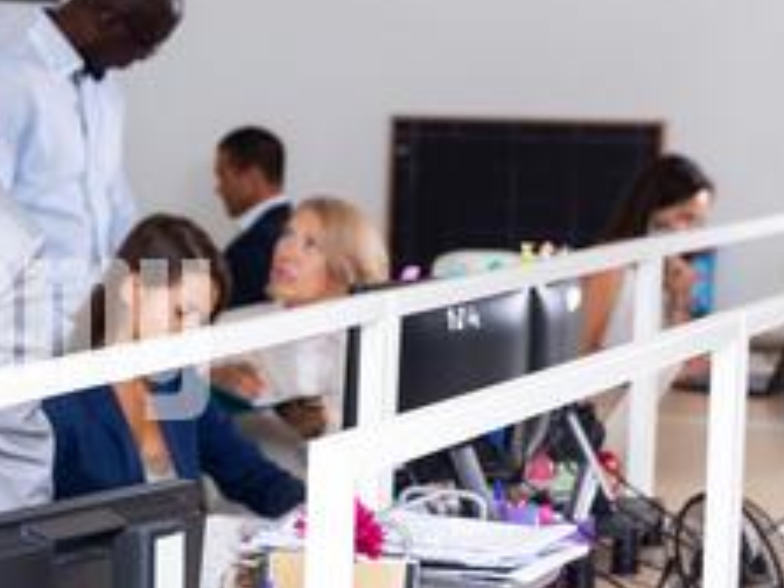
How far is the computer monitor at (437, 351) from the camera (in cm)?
348.0
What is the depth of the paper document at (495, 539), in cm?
282.0
